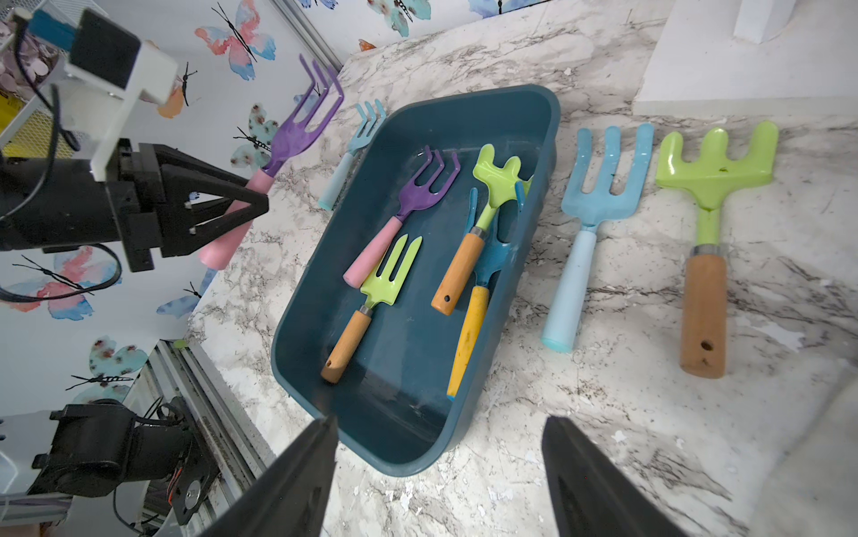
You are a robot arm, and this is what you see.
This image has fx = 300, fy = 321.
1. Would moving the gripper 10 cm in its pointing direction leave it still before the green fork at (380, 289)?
yep
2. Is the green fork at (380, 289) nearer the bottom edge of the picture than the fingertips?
Nope.
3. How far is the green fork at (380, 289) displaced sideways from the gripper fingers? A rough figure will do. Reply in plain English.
That's 6 cm to the left.
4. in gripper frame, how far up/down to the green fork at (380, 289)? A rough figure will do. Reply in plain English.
The gripper should go 10 cm down.
